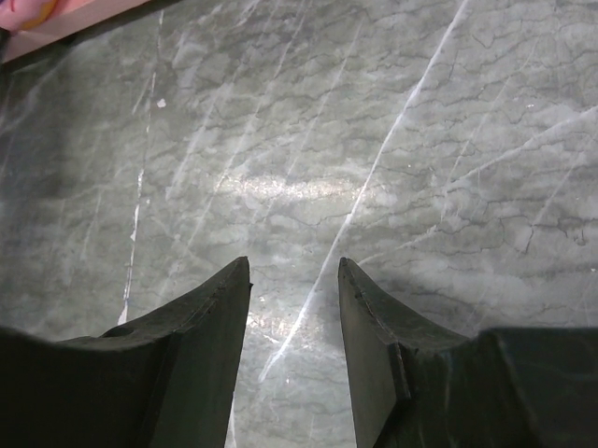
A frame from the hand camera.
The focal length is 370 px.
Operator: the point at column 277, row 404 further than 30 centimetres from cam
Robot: No
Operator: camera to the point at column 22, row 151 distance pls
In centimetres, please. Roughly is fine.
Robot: Roughly 27 centimetres.
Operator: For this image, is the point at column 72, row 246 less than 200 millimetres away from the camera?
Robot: No
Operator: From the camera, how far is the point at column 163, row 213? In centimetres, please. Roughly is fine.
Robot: 22 centimetres, roughly.
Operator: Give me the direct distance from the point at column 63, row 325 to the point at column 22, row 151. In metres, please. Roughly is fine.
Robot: It's about 0.13 metres.
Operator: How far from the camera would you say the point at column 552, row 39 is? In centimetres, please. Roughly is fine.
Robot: About 16 centimetres.
